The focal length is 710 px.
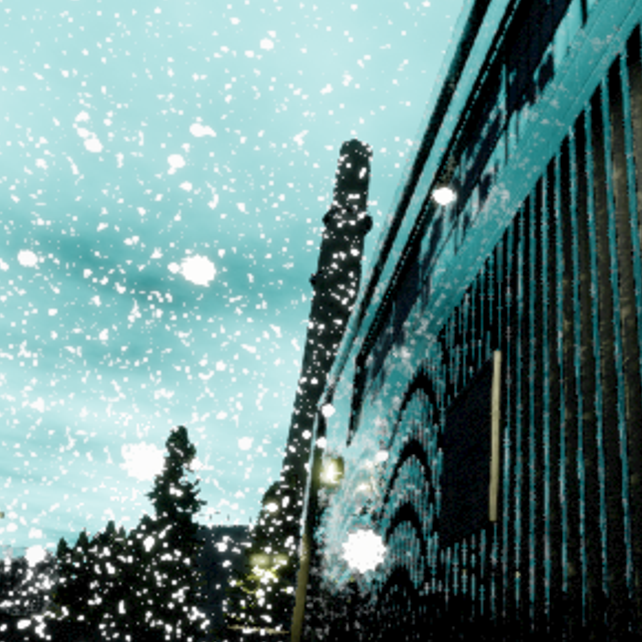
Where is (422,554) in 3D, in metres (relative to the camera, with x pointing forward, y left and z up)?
(4.95, -0.76, -1.71)

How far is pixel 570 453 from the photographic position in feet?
9.39

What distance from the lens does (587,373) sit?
284 cm

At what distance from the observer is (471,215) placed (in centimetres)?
592

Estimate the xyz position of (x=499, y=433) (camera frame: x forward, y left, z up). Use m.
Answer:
(3.78, -1.00, -0.63)

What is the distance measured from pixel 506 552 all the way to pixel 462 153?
14.1ft

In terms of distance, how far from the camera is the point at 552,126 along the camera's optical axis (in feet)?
12.6

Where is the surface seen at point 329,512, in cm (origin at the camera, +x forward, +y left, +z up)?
(1108, -18, -310)

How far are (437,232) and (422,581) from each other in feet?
11.8

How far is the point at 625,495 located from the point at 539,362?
1117mm

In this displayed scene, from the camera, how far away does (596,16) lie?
351 cm

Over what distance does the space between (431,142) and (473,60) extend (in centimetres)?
132

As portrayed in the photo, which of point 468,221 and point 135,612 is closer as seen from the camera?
point 468,221

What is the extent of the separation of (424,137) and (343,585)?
208 inches

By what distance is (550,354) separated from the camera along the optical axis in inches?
129

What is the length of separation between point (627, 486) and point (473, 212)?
12.4ft

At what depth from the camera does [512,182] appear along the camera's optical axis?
14.4 ft

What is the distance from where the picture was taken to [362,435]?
8.90 metres

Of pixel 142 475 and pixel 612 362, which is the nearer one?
pixel 612 362

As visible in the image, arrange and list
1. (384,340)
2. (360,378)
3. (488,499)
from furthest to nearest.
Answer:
(360,378) → (384,340) → (488,499)

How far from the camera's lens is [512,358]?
149 inches

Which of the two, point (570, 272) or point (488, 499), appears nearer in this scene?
point (570, 272)

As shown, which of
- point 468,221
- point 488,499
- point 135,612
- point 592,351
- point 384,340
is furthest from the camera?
point 135,612
